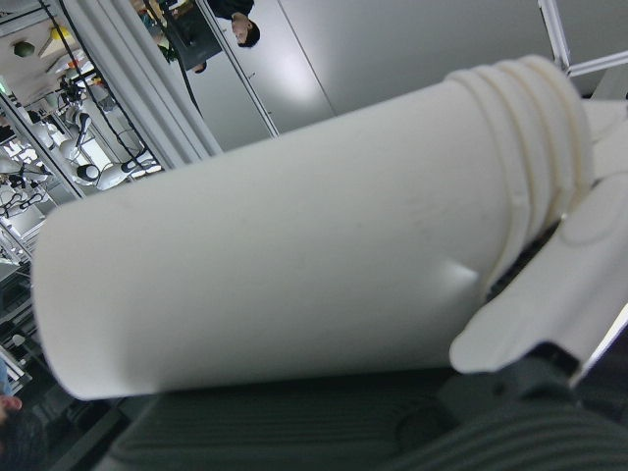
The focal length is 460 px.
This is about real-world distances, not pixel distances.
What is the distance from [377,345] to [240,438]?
0.038 metres

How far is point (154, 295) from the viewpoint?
0.360 ft

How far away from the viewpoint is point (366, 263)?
10.4 centimetres

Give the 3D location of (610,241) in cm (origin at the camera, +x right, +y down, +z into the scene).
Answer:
(6.3, 0.1, 9.7)

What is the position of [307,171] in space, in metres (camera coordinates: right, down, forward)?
(-0.002, -0.016, 0.108)

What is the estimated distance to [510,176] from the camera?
102 millimetres

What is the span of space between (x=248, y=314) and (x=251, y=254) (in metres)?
0.014

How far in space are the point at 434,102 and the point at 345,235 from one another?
40 mm

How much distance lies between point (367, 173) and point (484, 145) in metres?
0.027

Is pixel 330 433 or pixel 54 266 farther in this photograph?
pixel 54 266

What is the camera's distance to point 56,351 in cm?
12.0

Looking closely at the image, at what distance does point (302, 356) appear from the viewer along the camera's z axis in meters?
0.112

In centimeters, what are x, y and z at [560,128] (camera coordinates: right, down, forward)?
(5.5, -2.5, 10.2)

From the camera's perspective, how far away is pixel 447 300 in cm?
10.8

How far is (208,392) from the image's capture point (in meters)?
0.116

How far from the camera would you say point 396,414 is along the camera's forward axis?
0.097m

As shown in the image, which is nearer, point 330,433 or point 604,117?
point 330,433

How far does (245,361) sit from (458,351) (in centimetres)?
5.1

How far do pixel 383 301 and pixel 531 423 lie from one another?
0.041m

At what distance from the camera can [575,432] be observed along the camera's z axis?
72 millimetres

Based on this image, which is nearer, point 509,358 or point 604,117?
point 509,358
